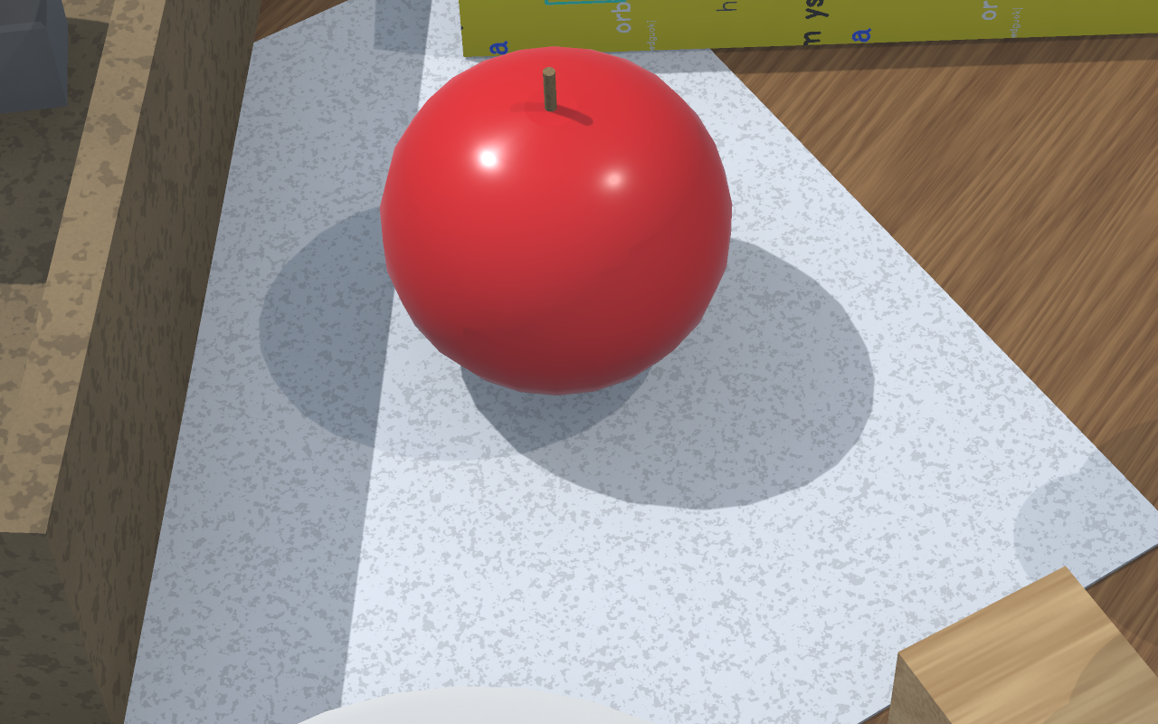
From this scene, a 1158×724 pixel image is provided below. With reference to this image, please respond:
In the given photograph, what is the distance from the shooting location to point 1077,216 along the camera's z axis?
570mm

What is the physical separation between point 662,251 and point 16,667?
150mm

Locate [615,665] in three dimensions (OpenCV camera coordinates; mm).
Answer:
(7, 61, 497)

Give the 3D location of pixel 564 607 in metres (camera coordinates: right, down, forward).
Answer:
(-0.003, 0.050, 0.506)

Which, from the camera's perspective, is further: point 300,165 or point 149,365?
point 300,165

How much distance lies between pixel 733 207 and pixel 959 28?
0.256 feet

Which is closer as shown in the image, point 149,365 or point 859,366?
point 149,365

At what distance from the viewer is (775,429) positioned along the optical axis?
20.97 inches

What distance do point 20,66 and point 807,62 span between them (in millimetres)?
189

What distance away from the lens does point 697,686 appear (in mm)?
494

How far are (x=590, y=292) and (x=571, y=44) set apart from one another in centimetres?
12.6

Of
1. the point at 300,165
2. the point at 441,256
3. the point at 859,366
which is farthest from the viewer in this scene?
the point at 300,165

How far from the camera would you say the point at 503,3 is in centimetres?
59.1

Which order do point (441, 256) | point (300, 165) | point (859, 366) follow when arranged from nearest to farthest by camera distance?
point (441, 256), point (859, 366), point (300, 165)

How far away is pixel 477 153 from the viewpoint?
19.50 inches

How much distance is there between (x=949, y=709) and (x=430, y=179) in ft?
0.490

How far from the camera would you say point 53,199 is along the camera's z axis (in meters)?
0.576

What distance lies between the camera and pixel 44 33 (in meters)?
0.574

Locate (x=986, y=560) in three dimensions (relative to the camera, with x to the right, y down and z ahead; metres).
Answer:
(0.084, 0.041, 0.510)

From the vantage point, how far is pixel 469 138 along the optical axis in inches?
19.60

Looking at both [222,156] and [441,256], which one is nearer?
[441,256]

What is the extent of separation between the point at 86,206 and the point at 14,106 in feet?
0.408

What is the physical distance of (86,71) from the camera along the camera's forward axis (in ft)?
1.973
